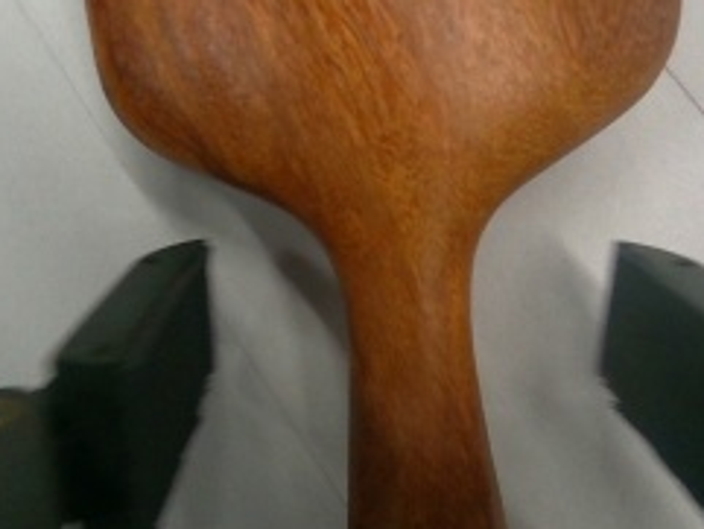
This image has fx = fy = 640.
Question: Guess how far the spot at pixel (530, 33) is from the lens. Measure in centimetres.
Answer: approximately 7.0 centimetres

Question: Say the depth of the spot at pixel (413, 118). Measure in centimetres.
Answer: approximately 7.2 centimetres

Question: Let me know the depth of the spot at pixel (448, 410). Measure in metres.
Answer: approximately 0.082 metres

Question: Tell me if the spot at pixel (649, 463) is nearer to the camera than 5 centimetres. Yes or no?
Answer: no

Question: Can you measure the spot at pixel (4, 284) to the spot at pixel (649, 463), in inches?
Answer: approximately 4.7 inches

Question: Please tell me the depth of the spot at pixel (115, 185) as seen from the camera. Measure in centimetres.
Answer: approximately 11.8 centimetres

